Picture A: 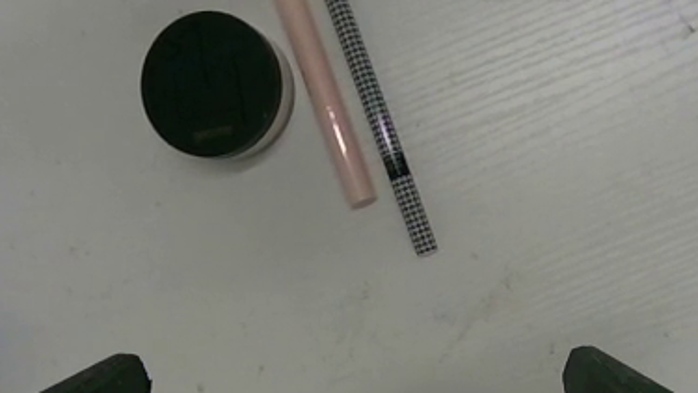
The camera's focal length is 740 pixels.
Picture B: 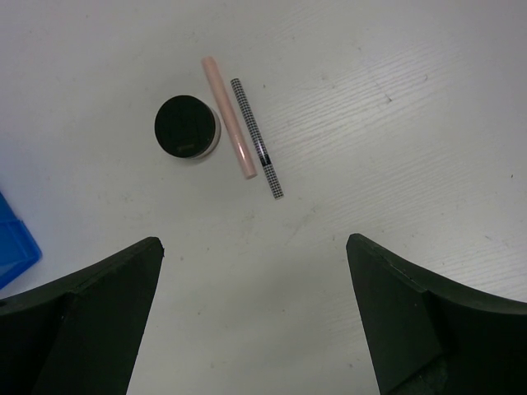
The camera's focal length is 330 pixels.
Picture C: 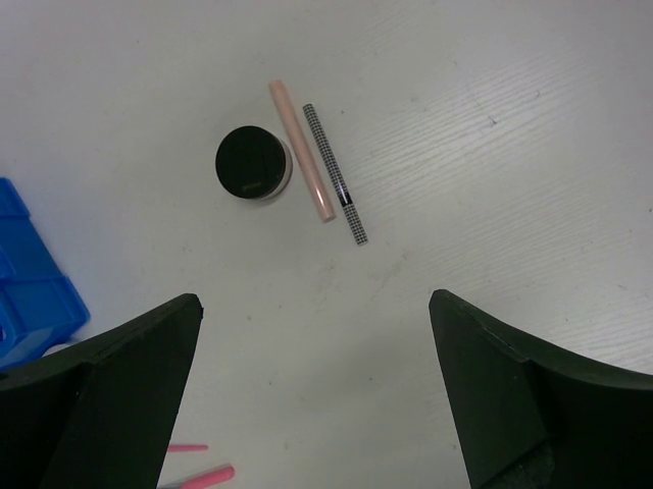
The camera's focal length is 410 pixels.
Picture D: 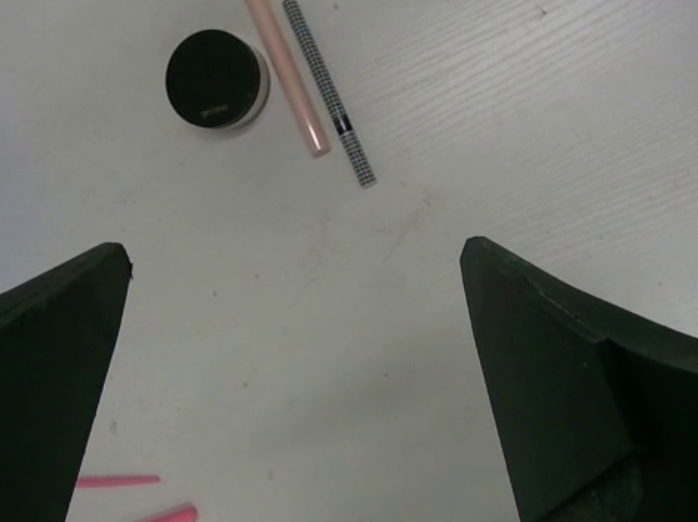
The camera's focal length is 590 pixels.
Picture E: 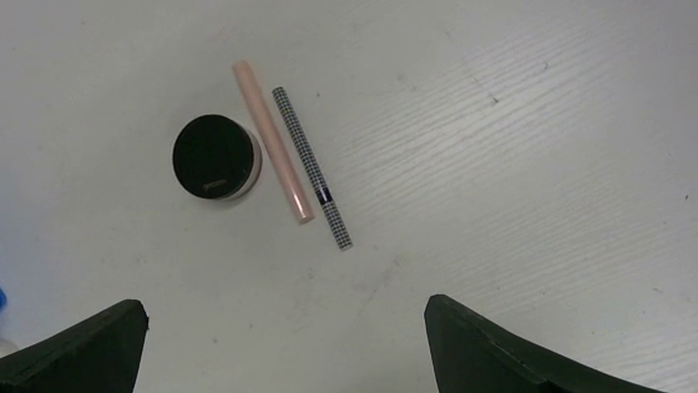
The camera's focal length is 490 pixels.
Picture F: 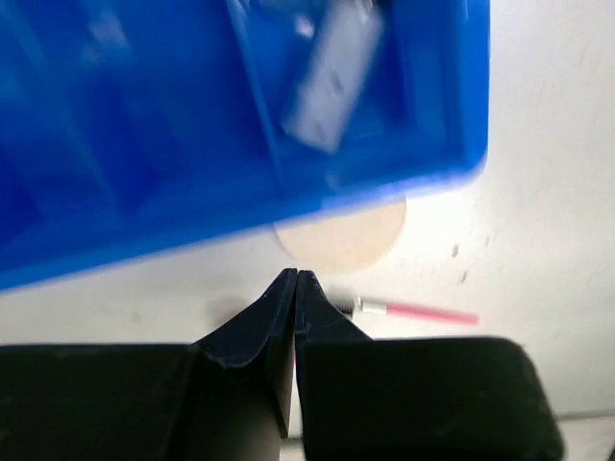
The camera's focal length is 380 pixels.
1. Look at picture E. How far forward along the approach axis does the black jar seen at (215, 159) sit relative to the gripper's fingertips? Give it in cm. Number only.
19.3
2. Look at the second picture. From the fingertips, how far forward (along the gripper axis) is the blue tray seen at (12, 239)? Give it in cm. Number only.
12.2
